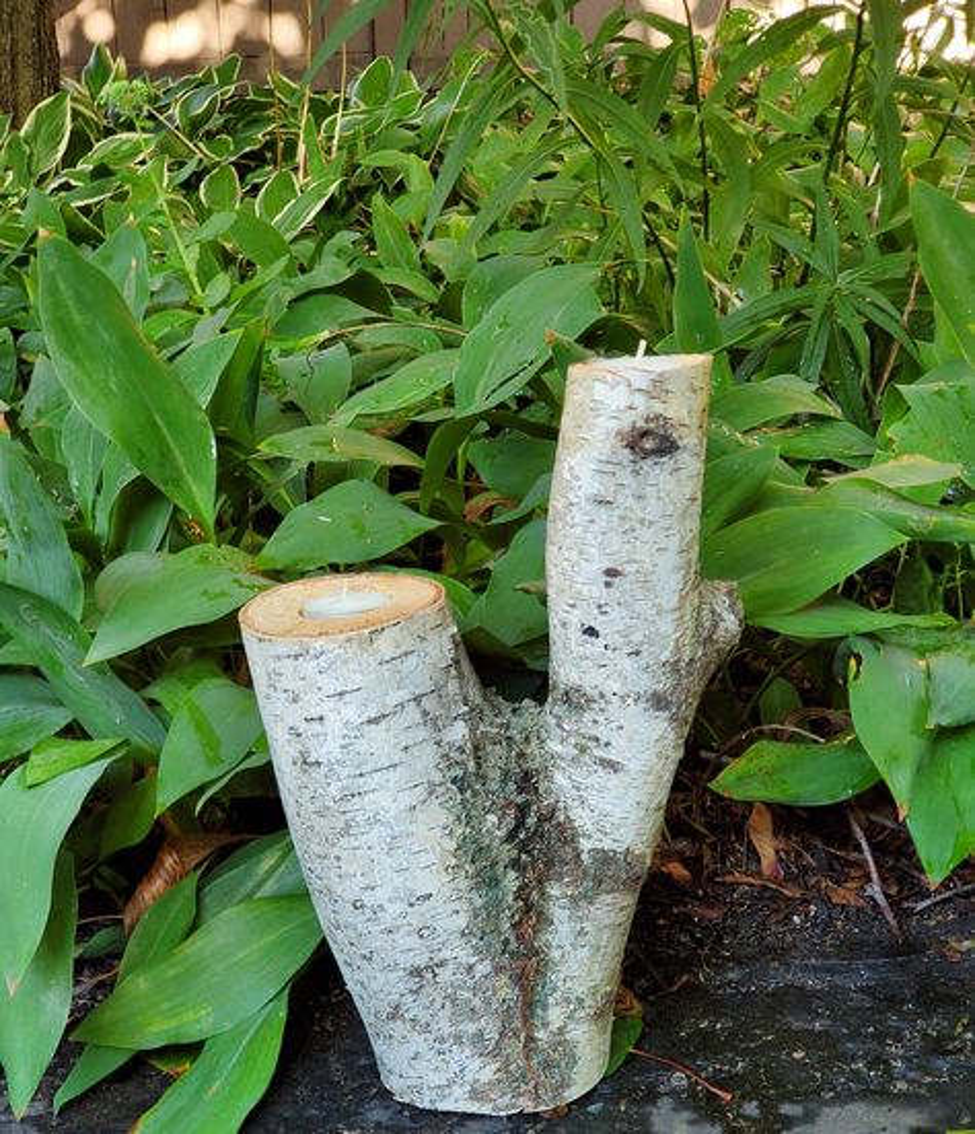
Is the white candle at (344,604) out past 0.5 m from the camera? yep
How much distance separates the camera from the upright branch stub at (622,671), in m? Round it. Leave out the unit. 0.90
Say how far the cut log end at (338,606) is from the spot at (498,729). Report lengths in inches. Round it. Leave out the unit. 4
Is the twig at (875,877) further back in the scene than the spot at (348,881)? yep
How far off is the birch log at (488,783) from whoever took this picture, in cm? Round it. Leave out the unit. 94
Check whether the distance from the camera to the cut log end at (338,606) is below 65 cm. nope
